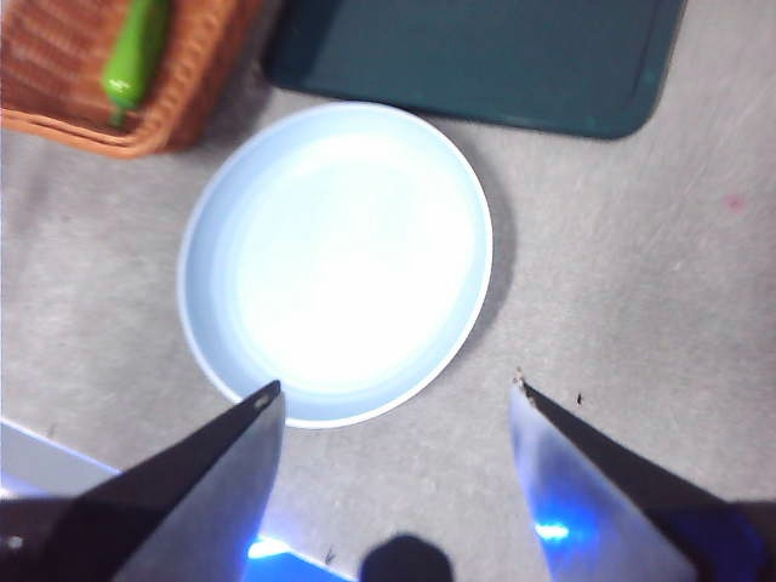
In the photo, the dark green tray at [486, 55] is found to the right of the gripper.
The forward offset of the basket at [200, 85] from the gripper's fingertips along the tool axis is eleven inches.
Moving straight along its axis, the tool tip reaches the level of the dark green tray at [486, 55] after eleven inches.
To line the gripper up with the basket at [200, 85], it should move five inches to the left and three inches up.
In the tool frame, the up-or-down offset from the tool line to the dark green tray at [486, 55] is three inches up.
